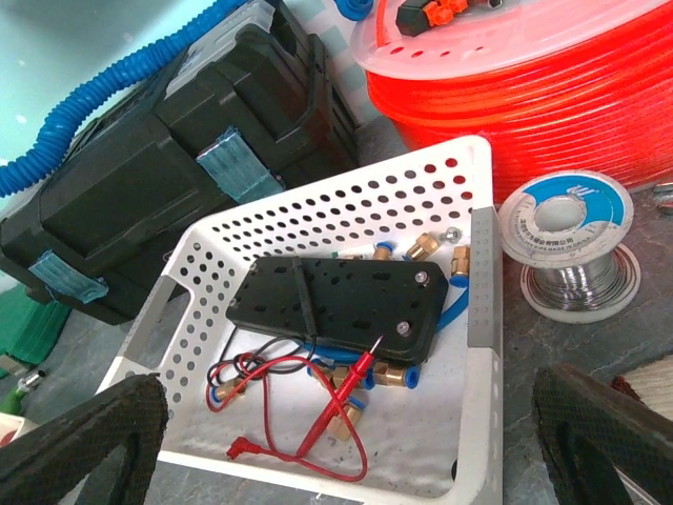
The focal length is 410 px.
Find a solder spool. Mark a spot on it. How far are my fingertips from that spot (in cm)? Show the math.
Where the fingertips would meet: at (337, 391), depth ~ 9.6 cm
Solder spool: at (566, 221), depth ~ 21.1 cm
Ahead = object depth - fingertip depth = 21.1 - 9.6 = 11.5 cm
Right of the fingertips ~ 12.0 cm
Down from the fingertips ~ -4.8 cm
Straight-line distance = sqrt(ahead**2 + right**2 + down**2) = sqrt(11.5**2 + 12.0**2 + (-4.8)**2) = 17.3 cm
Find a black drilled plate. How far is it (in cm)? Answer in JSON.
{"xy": [361, 297], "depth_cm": 29.9}
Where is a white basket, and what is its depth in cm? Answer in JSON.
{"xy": [414, 431], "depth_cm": 24.6}
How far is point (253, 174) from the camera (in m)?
0.354
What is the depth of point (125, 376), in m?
0.325
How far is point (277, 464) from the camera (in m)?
0.280
